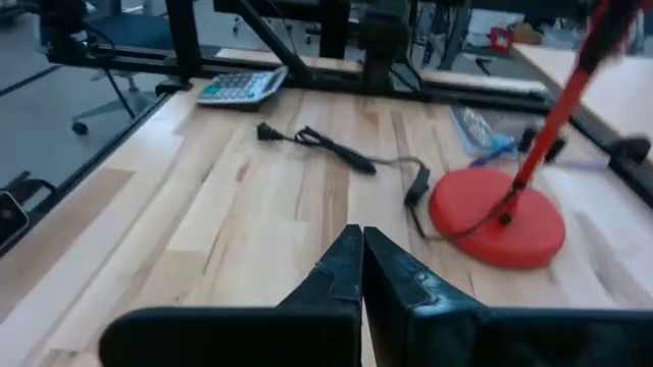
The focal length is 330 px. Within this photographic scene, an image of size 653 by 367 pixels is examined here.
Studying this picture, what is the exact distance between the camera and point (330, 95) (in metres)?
0.636

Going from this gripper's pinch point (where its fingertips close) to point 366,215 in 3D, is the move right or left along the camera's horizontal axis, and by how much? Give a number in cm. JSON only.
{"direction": "right", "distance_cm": 2.9}

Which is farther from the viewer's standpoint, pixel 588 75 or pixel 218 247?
pixel 218 247

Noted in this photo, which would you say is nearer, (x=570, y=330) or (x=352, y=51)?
(x=570, y=330)

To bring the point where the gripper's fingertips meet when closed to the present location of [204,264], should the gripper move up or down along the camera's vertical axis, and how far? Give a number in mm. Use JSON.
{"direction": "down", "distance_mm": 57}

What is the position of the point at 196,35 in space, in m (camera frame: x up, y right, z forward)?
(0.285, -0.258, 0.617)

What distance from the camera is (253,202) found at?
0.389m

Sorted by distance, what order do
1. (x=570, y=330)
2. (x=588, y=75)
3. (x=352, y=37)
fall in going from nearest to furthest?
1. (x=570, y=330)
2. (x=588, y=75)
3. (x=352, y=37)

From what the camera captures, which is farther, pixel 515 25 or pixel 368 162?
pixel 515 25

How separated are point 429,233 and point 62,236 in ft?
1.255

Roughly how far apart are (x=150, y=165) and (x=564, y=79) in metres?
0.956

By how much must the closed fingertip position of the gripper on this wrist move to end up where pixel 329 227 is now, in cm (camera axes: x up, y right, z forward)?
(-2.7, -1.5, 25.8)

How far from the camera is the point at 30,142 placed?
72.78 inches

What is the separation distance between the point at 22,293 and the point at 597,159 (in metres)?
0.750

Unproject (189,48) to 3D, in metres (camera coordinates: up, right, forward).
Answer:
(0.264, -0.275, 0.625)

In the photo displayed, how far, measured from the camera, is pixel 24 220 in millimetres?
319

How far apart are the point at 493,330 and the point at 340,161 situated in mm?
437

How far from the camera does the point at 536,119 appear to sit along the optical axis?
63.4 cm

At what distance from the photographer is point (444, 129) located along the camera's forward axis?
56.8 cm

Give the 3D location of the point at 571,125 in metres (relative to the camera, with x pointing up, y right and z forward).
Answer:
(0.116, 0.454, 0.622)

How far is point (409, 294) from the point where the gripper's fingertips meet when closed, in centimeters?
4.6

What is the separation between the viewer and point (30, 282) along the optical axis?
28.5 centimetres

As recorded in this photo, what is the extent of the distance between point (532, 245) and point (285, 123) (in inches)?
15.09

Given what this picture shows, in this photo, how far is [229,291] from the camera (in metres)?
0.297

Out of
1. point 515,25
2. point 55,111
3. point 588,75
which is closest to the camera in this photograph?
point 588,75

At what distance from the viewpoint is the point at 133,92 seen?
2.031 m

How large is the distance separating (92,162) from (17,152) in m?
1.958
